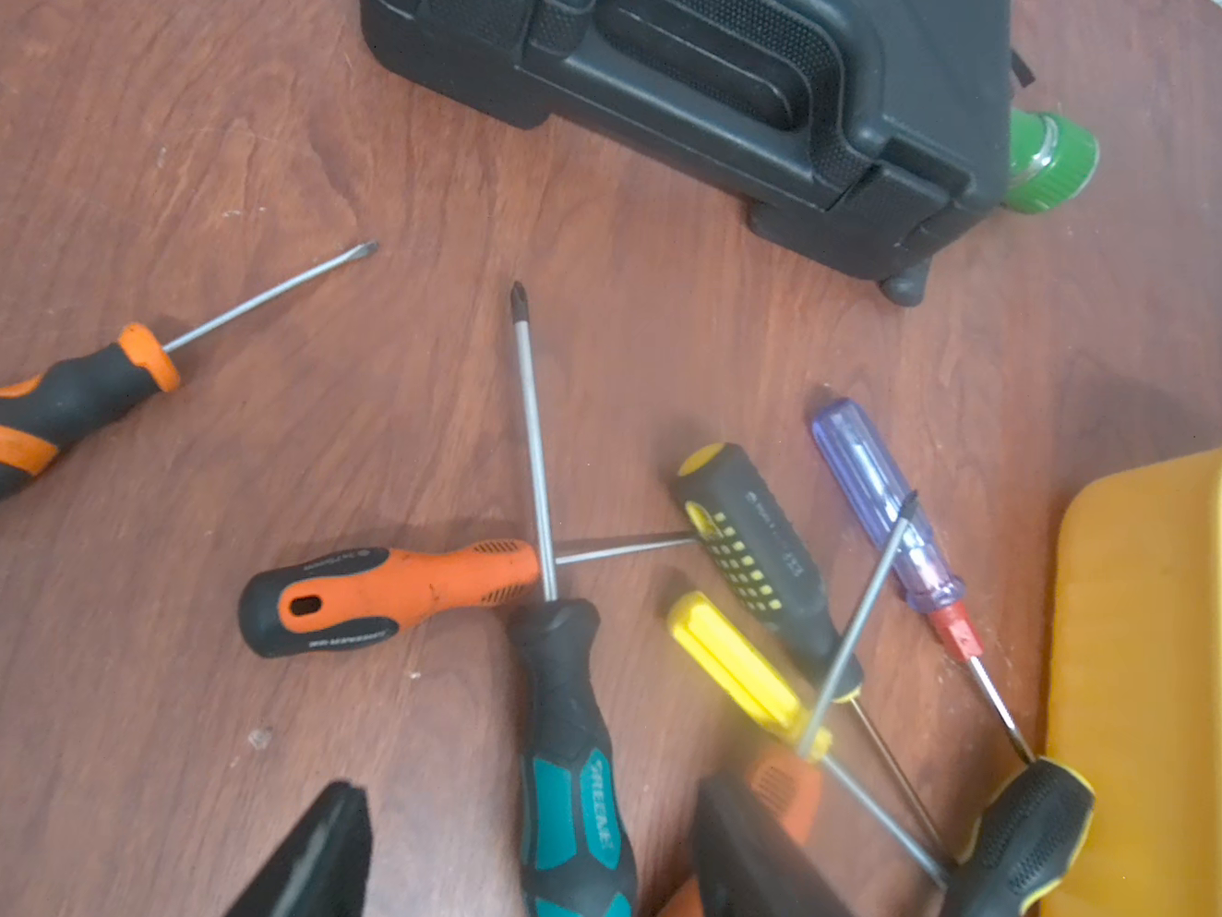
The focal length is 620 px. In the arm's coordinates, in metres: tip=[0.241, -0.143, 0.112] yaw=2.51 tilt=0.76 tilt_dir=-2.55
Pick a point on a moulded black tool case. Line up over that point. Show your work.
Moulded black tool case: pixel (758, 22)
Where the gripper would land: (436, 700)
Error right in the picture ≈ 0.097 m
Error up in the picture ≈ 0.211 m
Picture right, in the arm's axes = (cos(yaw), sin(yaw)) = (cos(2.51), sin(2.51)) = (-0.807, 0.590)
Picture up, in the arm's axes = (-sin(yaw), cos(yaw)) = (-0.590, -0.807)
Move = error right * picture right + error up * picture up = 0.097 * (-0.807, 0.590) + 0.211 * (-0.590, -0.807) = (-0.203, -0.113) m
Target = tip + move = (0.241, -0.143) + (-0.203, -0.113) = (0.038, -0.256) m
Length of the move = sqrt((-0.203)^2 + (-0.113)^2) = 0.232 m
Already lined up (within 0.02 m)? 0.232 >= 0.02, so no
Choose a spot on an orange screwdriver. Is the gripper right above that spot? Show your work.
Orange screwdriver: pixel (340, 603)
Where the gripper would land: (436, 700)
Error right in the picture ≈ -0.031 m
Error up in the picture ≈ 0.028 m
Picture right, in the arm's axes = (cos(yaw), sin(yaw)) = (cos(2.51), sin(2.51)) = (-0.807, 0.590)
Picture up, in the arm's axes = (-sin(yaw), cos(yaw)) = (-0.590, -0.807)
Move = error right * picture right + error up * picture up = -0.031 * (-0.807, 0.590) + 0.028 * (-0.590, -0.807) = (0.008, -0.041) m
Target = tip + move = (0.241, -0.143) + (0.008, -0.041) = (0.249, -0.184) m
Length of the move = sqrt(0.008^2 + (-0.041)^2) = 0.042 m
Lined up (within 0.02 m)? 0.042 >= 0.02, so no
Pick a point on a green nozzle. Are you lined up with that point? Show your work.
Green nozzle: pixel (1053, 149)
Where the gripper would land: (436, 700)
Error right in the picture ≈ 0.262 m
Error up in the picture ≈ 0.211 m
Picture right, in the arm's axes = (cos(yaw), sin(yaw)) = (cos(2.51), sin(2.51)) = (-0.807, 0.590)
Picture up, in the arm's axes = (-sin(yaw), cos(yaw)) = (-0.590, -0.807)
Move = error right * picture right + error up * picture up = 0.262 * (-0.807, 0.590) + 0.211 * (-0.590, -0.807) = (-0.336, -0.016) m
Target = tip + move = (0.241, -0.143) + (-0.336, -0.016) = (-0.095, -0.159) m
Length of the move = sqrt((-0.336)^2 + (-0.016)^2) = 0.336 m
Lined up (within 0.02 m)? 0.336 >= 0.02, so no
